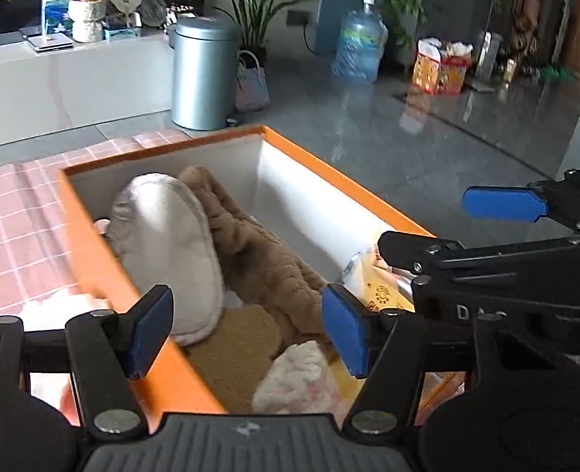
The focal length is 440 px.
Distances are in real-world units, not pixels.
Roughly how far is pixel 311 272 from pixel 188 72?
131.7cm

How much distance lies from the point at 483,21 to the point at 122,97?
2865mm

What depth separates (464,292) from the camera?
0.154 meters

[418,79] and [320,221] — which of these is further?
[418,79]

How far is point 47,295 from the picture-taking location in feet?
1.133

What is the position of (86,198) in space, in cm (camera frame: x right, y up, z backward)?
(-16.9, 2.9, -33.7)

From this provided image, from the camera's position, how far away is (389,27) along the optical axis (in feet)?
8.124

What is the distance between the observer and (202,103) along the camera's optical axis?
1557mm

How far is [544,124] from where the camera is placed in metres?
2.578

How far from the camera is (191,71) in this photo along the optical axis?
1.481m

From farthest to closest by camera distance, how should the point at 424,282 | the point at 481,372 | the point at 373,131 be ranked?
the point at 373,131, the point at 424,282, the point at 481,372

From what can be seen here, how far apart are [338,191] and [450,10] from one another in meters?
2.832

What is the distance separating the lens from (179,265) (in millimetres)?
325

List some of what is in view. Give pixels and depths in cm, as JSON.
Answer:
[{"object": "orange box", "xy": [336, 178], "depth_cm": 38.8}]

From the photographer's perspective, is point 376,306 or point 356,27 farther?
point 356,27

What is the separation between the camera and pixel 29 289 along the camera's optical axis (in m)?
0.346

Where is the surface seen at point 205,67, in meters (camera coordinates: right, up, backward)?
(-0.297, 0.600, -1.467)

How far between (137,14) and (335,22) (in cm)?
130.0
